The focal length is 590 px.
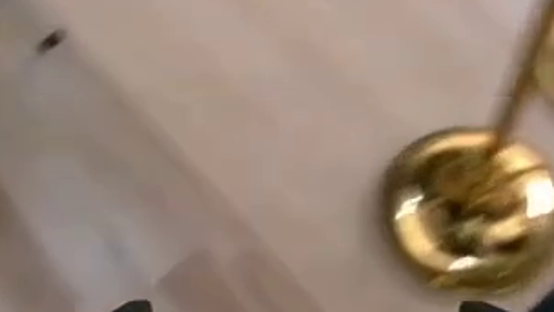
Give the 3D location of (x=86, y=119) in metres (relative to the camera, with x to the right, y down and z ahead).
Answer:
(-0.145, -0.027, 0.453)

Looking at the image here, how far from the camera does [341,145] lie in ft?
0.804

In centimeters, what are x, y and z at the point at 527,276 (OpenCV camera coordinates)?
(8.7, 4.2, 20.4)

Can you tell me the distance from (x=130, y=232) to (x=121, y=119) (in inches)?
3.72

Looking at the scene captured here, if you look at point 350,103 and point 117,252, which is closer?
point 350,103

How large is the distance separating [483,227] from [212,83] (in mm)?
131

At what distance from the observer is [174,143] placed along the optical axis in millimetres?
255

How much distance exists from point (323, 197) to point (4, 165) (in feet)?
1.000

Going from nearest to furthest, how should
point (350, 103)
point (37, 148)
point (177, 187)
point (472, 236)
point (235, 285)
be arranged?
point (472, 236)
point (350, 103)
point (235, 285)
point (177, 187)
point (37, 148)

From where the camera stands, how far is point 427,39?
0.266 meters

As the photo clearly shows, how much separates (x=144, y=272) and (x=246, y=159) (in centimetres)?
17.5

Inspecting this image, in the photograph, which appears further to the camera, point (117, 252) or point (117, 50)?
point (117, 252)

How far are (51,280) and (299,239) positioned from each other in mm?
235

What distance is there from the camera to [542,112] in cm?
24.1

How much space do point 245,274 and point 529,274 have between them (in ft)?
0.679

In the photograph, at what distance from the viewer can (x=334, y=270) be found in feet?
0.718

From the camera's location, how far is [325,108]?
0.837 feet

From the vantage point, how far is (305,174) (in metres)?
0.240

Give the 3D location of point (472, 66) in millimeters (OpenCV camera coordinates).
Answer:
(82, -37, 256)

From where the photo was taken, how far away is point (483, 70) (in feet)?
0.834

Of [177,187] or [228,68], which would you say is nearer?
[228,68]

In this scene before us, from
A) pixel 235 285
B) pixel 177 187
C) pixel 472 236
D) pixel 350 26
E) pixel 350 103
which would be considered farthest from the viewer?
pixel 177 187

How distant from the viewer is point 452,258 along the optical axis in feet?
0.689
